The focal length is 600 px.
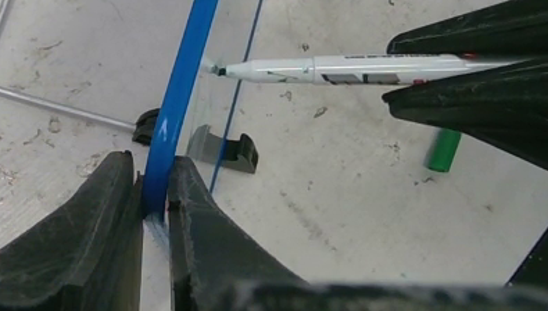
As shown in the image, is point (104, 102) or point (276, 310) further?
point (104, 102)

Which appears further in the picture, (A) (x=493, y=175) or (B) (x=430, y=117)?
(A) (x=493, y=175)

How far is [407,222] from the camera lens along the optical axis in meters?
0.40

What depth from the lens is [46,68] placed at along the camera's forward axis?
0.34 metres

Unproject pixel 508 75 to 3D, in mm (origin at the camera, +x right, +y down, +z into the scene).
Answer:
(69, -25, 193)

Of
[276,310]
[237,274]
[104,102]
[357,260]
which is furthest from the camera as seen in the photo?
[357,260]

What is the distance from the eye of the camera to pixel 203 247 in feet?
0.29

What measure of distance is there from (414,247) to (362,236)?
3.4cm

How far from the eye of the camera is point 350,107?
0.40 m

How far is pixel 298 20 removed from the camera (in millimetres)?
403

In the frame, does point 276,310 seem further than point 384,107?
No

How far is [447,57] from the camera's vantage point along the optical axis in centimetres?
20.4

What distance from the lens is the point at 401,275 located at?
38.7 cm

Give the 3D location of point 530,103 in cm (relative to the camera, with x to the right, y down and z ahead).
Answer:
(7.5, -1.6, 19.2)

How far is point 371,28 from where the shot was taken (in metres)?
0.42

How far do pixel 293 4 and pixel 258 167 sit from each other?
11.6 cm

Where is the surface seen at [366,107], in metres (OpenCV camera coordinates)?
(0.059, -0.032, 0.405)

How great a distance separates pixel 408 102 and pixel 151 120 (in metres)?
0.19

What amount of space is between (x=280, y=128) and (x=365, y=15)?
106mm

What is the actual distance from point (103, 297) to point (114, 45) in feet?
1.00

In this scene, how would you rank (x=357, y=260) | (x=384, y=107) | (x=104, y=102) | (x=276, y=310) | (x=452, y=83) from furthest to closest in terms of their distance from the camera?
(x=384, y=107) > (x=357, y=260) > (x=104, y=102) > (x=452, y=83) > (x=276, y=310)

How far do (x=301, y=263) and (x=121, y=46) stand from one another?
0.554 ft

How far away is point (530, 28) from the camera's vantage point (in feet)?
0.64
